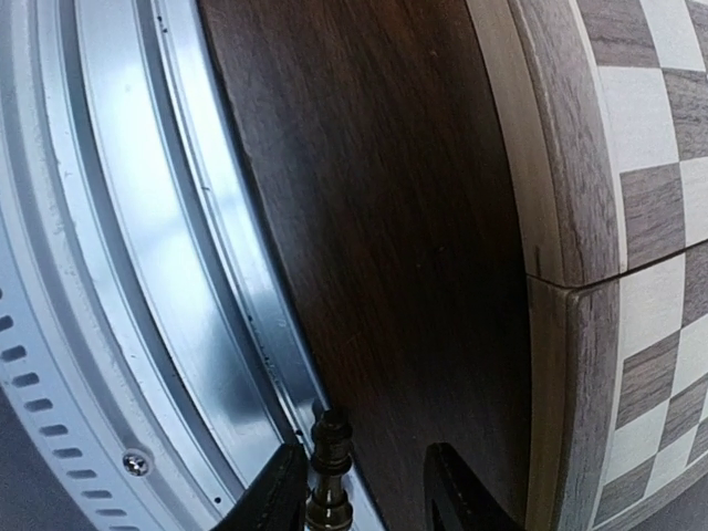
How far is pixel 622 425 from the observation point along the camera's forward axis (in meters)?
0.100

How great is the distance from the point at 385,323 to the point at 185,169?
0.239 ft

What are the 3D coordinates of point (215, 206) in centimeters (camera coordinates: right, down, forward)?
(-4.0, -1.5, 9.8)

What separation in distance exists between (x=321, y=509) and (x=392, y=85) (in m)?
0.134

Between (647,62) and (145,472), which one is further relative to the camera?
(145,472)

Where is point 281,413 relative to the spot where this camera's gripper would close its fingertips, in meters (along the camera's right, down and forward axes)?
(-0.026, -0.007, 0.019)

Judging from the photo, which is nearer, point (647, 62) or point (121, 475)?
point (647, 62)

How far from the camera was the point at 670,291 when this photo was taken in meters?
0.092

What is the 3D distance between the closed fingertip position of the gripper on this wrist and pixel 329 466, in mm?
20

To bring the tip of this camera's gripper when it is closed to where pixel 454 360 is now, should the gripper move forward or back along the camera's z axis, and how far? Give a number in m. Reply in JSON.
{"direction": "forward", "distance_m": 0.022}

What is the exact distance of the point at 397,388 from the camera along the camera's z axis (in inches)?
4.49

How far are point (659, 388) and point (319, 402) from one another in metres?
0.122

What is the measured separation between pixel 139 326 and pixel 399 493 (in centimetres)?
10.9

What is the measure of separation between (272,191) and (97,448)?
11.6 centimetres

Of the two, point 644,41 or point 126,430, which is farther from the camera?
point 126,430

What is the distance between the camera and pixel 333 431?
0.108 metres

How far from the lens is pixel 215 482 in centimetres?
11.3

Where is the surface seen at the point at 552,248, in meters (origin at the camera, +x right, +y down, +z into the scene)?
(0.052, -0.004, 0.092)

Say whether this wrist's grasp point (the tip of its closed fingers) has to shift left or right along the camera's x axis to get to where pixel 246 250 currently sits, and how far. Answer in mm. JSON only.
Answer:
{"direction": "left", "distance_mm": 33}

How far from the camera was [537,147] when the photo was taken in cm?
8.7

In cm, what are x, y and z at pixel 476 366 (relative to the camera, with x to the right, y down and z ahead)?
(3.8, 3.4, 11.6)

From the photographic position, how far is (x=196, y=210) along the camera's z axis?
9.7 cm

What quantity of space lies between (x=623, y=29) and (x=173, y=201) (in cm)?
14.0

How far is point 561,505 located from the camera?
0.345 ft

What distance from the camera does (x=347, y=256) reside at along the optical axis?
105 millimetres
